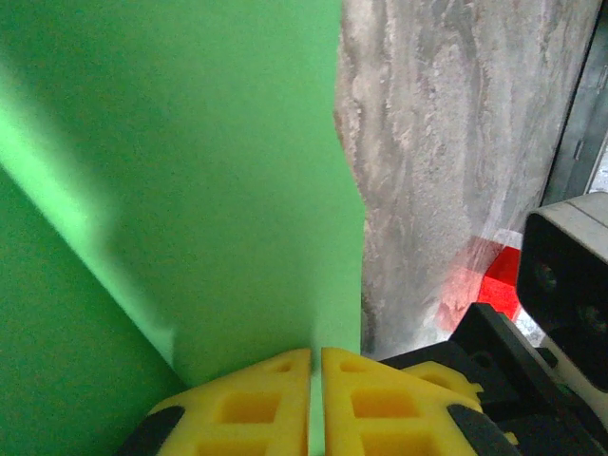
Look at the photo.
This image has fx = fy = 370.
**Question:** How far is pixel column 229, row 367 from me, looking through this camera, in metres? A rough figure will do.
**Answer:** Approximately 0.08 m.

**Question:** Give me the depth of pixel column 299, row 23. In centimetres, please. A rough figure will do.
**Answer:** Its depth is about 6 cm.

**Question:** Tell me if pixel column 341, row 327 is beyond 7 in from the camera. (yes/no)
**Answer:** no

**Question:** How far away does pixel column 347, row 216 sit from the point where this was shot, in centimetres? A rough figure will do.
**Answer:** 9 cm.

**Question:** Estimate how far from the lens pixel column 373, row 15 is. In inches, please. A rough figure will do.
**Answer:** Maybe 3 in.

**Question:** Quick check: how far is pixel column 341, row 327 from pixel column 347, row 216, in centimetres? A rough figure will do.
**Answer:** Estimated: 3 cm.

